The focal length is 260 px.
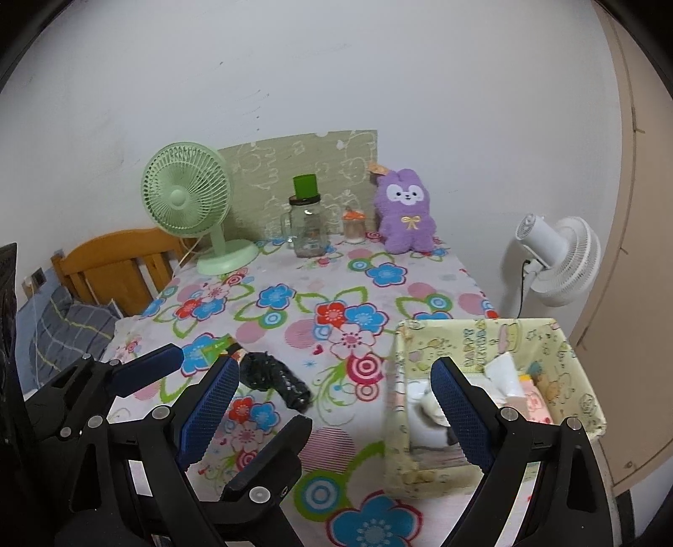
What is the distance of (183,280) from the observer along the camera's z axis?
0.577 metres

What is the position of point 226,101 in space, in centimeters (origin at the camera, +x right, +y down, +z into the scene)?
(-28.6, -49.3, 50.9)

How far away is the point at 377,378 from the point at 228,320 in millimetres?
276

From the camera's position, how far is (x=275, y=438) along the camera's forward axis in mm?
88

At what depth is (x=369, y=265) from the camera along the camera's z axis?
21.67 inches

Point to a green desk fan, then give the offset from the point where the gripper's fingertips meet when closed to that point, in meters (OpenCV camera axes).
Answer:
[189,202], offset (-0.291, -0.208, 0.312)

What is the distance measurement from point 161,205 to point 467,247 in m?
0.839

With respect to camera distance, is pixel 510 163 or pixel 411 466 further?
pixel 510 163

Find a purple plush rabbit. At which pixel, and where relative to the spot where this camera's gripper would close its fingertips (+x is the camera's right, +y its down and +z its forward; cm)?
(406,213), offset (16.4, -20.9, 43.1)

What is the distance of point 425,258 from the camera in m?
0.561

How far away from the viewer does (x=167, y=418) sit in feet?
0.211

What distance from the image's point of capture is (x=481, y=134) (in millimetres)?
542

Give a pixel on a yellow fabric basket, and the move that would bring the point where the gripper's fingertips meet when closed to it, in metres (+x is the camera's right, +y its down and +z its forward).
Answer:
(496,337), offset (0.173, 0.016, 0.106)

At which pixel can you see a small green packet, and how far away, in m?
(219, 347), 0.340 m

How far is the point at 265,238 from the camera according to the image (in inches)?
28.90

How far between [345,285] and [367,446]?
1.022 ft

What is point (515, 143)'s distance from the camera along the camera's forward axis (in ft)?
1.765

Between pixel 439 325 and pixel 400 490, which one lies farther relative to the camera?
pixel 439 325

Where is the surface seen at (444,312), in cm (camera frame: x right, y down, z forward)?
(18.3, 4.0, 40.2)

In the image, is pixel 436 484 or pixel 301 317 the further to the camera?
pixel 301 317

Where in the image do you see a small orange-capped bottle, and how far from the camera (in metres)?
(353, 225), 0.626 metres

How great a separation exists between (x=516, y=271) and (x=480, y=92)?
24.45 inches

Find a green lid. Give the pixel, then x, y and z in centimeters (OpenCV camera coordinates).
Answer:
(306, 187), at (-6.1, -21.8, 52.6)
